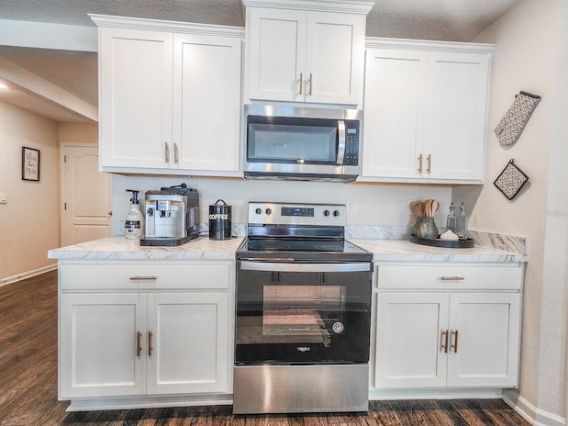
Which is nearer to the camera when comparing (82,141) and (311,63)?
(311,63)

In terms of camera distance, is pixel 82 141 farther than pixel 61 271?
Yes

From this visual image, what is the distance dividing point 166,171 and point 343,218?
1.26m

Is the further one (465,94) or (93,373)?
(465,94)

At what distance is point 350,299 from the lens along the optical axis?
1.65 meters

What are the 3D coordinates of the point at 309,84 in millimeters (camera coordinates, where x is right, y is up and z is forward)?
(157, 785, 1818)

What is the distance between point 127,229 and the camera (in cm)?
198

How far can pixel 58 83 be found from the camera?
3.43 meters

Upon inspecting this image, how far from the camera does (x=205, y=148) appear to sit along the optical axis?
1886 mm

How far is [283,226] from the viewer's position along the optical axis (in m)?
2.13

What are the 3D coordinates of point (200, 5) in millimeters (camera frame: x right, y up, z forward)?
(-530, 1314, 1904)

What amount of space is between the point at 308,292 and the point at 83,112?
425 cm

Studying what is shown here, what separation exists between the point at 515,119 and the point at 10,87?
470 cm

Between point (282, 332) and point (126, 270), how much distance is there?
0.90m

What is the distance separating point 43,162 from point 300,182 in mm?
4381

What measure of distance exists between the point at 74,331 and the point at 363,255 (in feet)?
5.23

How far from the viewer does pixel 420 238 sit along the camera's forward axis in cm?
205

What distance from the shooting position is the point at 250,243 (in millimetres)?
1906

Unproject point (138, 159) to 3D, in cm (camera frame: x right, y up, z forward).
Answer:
(-90, 33, 185)

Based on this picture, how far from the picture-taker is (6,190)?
12.8 ft

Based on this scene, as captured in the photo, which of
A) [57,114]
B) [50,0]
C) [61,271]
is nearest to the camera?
[61,271]

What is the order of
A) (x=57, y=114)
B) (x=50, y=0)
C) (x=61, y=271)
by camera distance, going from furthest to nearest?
(x=57, y=114) → (x=50, y=0) → (x=61, y=271)

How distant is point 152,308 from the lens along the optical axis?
1.61 m
